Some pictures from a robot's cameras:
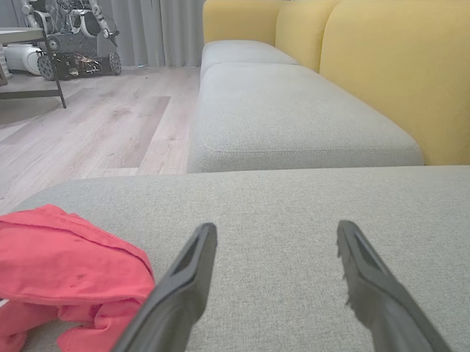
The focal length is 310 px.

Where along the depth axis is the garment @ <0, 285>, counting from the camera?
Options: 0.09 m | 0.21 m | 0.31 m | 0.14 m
0.21 m
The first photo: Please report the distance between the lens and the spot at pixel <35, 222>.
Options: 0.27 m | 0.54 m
0.27 m
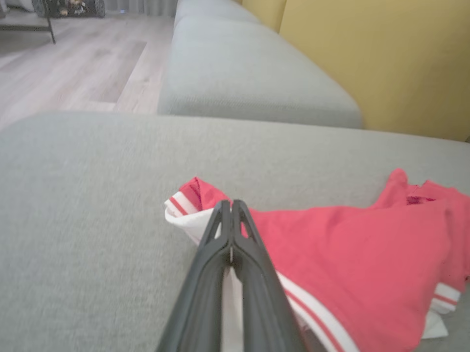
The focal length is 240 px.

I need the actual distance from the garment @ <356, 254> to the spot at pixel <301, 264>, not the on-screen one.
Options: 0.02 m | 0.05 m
0.05 m
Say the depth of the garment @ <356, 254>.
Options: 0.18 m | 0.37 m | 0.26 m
0.18 m
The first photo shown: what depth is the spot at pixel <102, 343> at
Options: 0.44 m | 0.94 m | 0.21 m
0.21 m
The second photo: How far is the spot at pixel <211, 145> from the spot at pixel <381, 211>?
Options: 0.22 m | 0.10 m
0.22 m
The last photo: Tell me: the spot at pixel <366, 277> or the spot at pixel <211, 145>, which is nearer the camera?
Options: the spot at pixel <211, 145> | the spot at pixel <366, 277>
the spot at pixel <366, 277>
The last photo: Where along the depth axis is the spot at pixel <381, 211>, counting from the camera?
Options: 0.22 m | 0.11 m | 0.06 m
0.22 m
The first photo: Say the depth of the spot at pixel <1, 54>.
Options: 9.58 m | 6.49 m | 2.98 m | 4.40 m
2.98 m
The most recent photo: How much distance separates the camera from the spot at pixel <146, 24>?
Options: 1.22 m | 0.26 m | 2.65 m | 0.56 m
2.65 m
